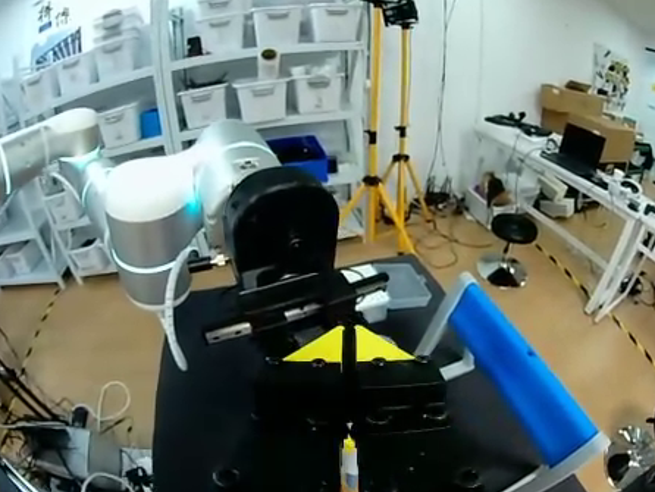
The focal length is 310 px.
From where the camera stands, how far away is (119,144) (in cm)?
148.9

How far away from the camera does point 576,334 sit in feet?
4.356

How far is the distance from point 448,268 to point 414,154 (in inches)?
42.50

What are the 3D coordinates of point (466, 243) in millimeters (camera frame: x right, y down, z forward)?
(1051, -9, 2196)

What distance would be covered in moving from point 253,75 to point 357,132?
87.2 centimetres

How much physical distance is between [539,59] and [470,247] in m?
2.164

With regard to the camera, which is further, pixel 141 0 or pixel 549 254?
pixel 549 254

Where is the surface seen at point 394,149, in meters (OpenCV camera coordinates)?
(0.542, -0.791, 2.408)

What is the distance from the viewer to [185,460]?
413 mm

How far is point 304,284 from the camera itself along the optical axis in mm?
205

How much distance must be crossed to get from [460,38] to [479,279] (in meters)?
1.969

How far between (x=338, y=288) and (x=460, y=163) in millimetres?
2867

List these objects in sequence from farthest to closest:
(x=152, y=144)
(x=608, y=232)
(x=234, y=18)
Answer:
1. (x=608, y=232)
2. (x=152, y=144)
3. (x=234, y=18)

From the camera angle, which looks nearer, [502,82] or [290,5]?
[290,5]

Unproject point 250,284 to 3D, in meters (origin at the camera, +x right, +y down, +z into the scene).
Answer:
(-0.050, 0.025, 0.198)

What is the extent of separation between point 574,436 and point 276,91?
171.8 cm

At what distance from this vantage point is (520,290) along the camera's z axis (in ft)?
5.614

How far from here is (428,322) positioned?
25.91 inches

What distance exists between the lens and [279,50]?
55.55 inches

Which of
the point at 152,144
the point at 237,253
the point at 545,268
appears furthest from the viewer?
the point at 545,268

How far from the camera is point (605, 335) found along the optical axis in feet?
4.084

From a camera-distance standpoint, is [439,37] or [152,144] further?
[439,37]

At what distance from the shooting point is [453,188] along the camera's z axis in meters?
2.796
